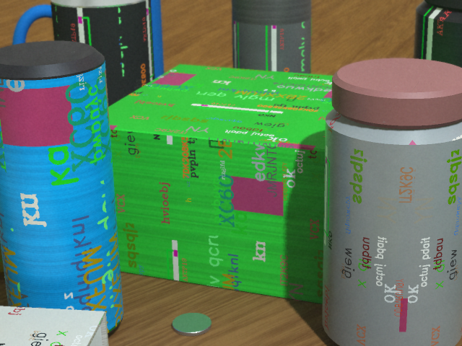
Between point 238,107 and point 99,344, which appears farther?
point 238,107

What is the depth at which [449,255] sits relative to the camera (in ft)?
1.254

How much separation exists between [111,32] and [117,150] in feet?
0.482

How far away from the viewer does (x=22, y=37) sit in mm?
701

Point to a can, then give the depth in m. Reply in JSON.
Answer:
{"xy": [58, 180], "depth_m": 0.386}

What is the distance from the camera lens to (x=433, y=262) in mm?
379

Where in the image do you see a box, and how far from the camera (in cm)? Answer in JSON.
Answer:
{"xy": [224, 179], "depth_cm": 44.8}

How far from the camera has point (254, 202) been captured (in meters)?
0.447

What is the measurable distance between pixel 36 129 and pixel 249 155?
0.357 ft

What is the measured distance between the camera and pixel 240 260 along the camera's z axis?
0.461 meters

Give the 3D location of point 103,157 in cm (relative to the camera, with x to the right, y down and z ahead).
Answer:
(-5.5, -0.7, 39.9)

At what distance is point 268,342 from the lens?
0.423 metres

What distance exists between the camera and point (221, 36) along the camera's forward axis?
12.641 feet

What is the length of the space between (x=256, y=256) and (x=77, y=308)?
96 millimetres

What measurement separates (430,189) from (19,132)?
16.9cm

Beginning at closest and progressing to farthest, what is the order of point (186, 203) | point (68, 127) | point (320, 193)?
point (68, 127), point (320, 193), point (186, 203)

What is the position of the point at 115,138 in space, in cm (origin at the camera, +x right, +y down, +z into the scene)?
(-5.8, -1.7, 46.2)

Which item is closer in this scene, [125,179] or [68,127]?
[68,127]

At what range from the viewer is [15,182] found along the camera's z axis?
38.7 centimetres
